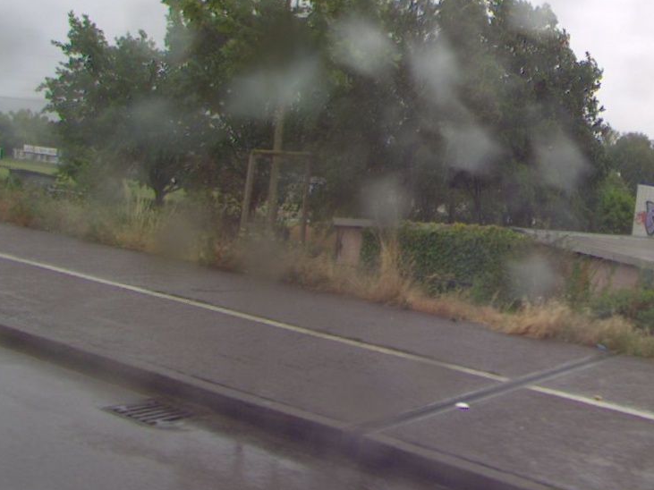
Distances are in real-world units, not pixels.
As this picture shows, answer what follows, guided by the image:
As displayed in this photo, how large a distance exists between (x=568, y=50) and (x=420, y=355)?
191 ft

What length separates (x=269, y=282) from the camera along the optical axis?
11174 millimetres

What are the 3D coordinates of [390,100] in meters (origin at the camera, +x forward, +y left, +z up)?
(41.03, -3.02, 6.47)

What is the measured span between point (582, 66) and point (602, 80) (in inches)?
156

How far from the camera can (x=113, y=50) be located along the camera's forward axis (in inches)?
2281

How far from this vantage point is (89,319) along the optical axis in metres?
8.08

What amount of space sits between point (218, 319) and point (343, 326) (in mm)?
1157

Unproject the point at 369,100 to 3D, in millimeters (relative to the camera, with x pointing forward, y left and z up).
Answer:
(45201, -2235, 7090)

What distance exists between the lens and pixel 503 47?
58.5 meters

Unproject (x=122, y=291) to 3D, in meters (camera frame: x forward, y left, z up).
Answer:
(9.69, 2.05, -0.45)

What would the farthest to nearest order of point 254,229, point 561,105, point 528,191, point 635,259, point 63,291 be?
point 561,105
point 528,191
point 635,259
point 254,229
point 63,291

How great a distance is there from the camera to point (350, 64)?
41.4 ft

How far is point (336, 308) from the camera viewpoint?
9.66 metres

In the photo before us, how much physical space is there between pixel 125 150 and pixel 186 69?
18.3 ft

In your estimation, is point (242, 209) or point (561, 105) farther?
point (561, 105)

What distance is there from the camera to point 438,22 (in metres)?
39.7

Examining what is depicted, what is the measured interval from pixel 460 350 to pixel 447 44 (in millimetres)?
35974

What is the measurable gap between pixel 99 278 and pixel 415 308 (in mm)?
3452

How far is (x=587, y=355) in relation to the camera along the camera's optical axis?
8215 mm

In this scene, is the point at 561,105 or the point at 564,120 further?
the point at 564,120

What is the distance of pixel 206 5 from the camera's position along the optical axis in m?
13.1

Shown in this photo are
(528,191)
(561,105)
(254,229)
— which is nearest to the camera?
(254,229)

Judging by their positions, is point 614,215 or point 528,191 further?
point 614,215
